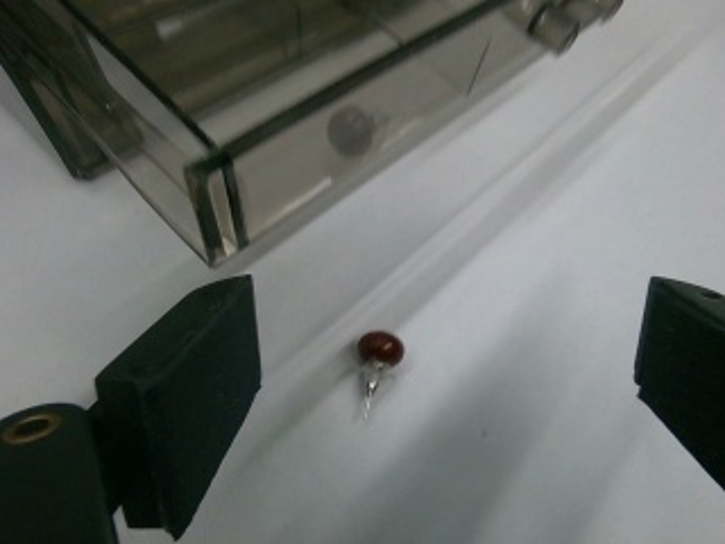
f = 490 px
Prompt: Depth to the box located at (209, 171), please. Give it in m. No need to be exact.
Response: I'd estimate 0.07 m.

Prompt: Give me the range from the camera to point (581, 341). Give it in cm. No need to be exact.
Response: About 14 cm.

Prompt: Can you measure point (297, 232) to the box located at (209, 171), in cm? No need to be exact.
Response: It comes to 8 cm.

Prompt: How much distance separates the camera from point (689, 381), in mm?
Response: That's 77 mm.

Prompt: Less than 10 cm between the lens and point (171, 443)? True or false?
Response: true

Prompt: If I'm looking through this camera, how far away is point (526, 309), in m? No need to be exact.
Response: That's 0.14 m.

